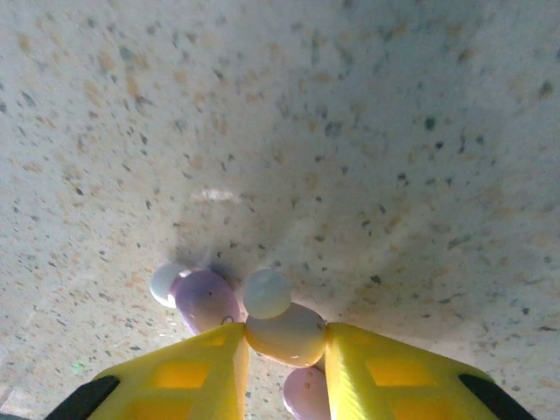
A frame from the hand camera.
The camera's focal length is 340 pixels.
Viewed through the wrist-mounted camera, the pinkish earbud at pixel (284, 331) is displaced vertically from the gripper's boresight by 0.3 in up.
